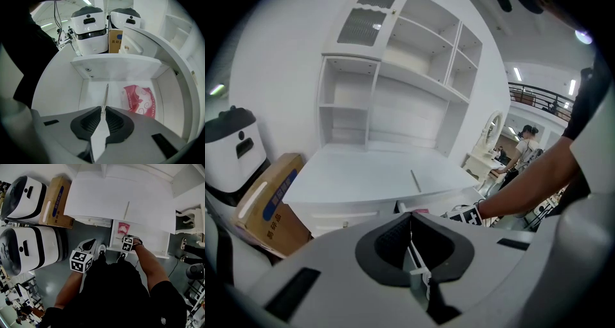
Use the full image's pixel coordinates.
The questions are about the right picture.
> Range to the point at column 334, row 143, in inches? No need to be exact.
approximately 22 in
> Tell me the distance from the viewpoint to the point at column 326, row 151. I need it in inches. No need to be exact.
approximately 18 in
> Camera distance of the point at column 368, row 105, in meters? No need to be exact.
approximately 0.44 m
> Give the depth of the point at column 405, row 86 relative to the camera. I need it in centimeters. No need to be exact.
approximately 65 cm
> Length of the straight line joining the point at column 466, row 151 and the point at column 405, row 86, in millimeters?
approximately 1234 mm
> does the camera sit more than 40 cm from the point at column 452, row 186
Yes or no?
yes
